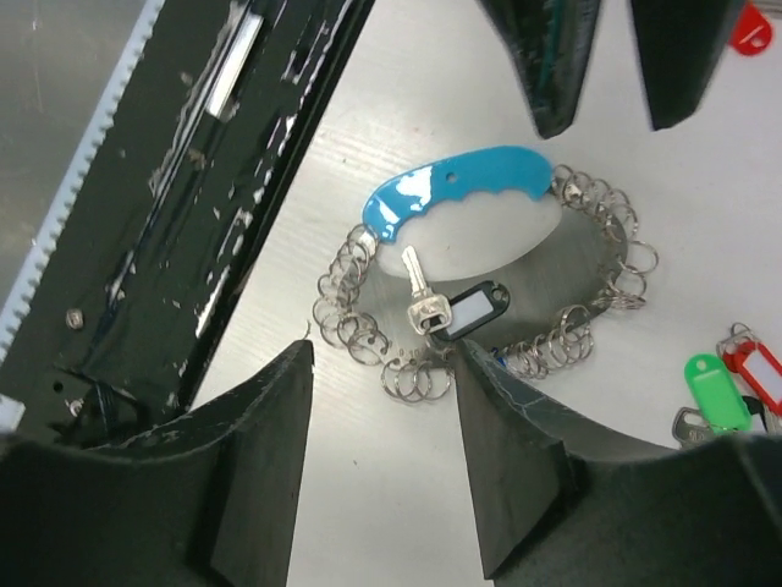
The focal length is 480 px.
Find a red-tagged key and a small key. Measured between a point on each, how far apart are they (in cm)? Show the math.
Red-tagged key: pixel (753, 33), depth ≈ 27.9 cm
Small key: pixel (430, 314), depth ≈ 28.0 cm
Offset in the image plane ≈ 25.2 cm
Depth offset = 28.0 − 27.9 = 0.1 cm
Straight-line distance = √(offset in the image plane² + depth offset²) = √(25.2² + 0.1²) = 25.2 cm
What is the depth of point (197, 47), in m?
0.305
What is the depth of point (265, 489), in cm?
8.7
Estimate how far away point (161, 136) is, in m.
0.302
